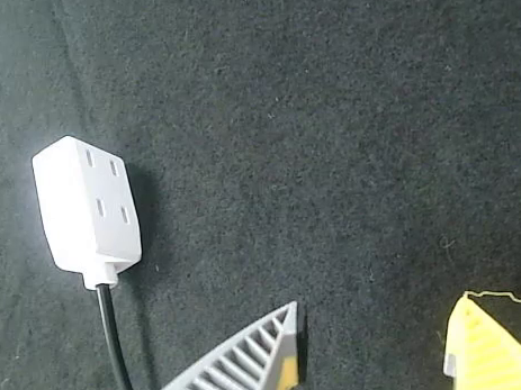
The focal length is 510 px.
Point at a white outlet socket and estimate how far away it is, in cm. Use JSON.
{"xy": [88, 208], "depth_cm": 18.9}
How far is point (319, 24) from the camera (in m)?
0.20
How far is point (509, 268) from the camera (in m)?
0.15
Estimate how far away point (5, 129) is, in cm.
26.1
